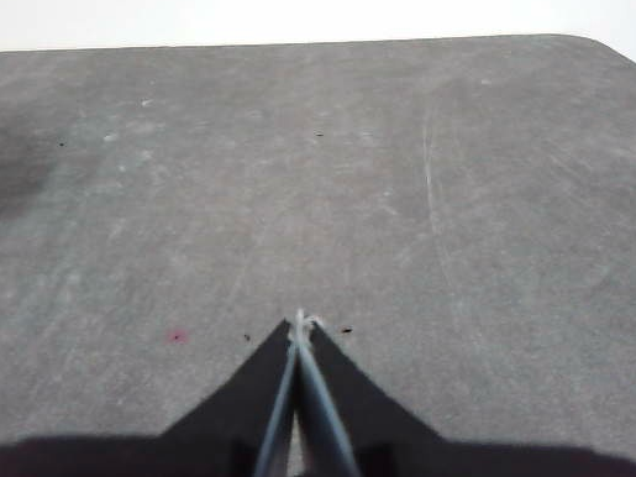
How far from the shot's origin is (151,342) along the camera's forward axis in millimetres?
289

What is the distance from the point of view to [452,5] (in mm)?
712

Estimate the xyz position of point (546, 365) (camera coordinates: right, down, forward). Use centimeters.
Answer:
(11.2, 6.2, 27.9)

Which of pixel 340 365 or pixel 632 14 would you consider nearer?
pixel 340 365

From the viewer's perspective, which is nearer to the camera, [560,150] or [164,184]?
[164,184]

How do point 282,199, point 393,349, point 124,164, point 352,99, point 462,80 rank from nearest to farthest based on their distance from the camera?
point 393,349 → point 282,199 → point 124,164 → point 352,99 → point 462,80

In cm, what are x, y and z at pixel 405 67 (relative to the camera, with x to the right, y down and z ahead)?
(10.2, -20.0, 64.8)

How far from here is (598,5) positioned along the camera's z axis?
0.72 meters

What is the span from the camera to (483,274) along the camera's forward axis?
0.34 m

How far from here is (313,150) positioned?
1.550 feet

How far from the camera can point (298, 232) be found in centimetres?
37.0

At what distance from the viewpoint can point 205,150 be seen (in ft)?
1.55

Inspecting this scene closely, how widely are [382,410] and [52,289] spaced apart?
0.937 feet

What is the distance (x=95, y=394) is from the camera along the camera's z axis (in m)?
0.26

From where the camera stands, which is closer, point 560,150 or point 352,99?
point 560,150

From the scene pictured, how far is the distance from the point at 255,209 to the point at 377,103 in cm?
22.6

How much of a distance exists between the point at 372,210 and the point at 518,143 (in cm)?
16.9

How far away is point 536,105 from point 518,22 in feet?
0.78

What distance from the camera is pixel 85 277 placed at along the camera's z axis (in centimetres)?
33.2

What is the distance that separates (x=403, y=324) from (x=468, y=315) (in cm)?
3.7

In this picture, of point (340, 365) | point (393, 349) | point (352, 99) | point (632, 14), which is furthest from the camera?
point (632, 14)

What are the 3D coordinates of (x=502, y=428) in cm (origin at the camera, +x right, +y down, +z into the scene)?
(8.1, 8.3, 25.0)

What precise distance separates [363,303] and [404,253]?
0.06 meters
